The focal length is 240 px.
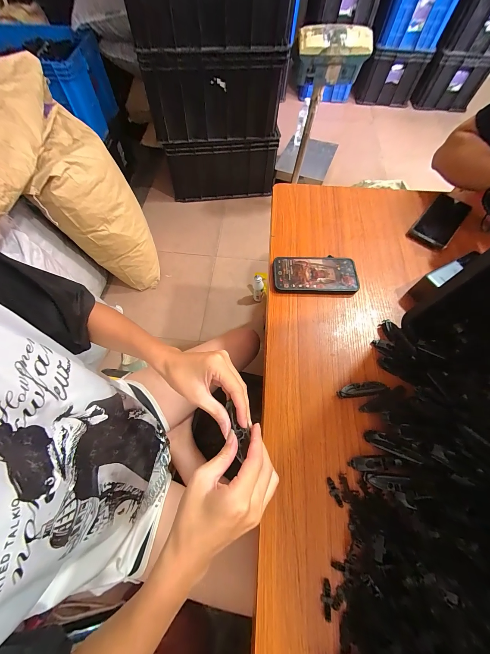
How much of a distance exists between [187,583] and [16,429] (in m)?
0.22

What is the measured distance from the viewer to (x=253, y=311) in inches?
46.57

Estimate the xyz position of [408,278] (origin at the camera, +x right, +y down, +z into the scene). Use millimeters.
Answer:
(324, -94, 494)

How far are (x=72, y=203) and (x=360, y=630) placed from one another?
1.16m

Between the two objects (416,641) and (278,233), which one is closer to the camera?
(416,641)

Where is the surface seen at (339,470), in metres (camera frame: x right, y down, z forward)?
(0.134, 0.204, 0.339)

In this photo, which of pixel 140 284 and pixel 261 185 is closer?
pixel 140 284

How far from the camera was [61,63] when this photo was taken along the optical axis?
107.9cm

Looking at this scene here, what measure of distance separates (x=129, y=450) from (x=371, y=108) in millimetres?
2943

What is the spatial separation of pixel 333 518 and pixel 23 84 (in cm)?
140.6

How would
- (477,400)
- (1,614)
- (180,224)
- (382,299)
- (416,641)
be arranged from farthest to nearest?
(180,224), (382,299), (477,400), (416,641), (1,614)

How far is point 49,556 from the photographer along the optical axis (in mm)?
228

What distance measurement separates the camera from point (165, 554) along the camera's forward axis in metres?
0.20

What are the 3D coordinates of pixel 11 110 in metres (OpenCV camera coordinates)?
(-0.674, -0.621, 0.692)

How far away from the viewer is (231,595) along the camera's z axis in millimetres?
366

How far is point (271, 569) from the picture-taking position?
0.933 ft

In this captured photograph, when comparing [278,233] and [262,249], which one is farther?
[262,249]

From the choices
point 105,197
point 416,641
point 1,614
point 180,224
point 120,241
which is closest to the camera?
point 1,614

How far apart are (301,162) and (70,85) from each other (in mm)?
1163

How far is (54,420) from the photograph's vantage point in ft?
0.87

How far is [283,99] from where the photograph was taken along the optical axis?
2083mm

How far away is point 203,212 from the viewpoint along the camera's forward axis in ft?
5.03

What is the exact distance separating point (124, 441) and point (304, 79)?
4.408 feet
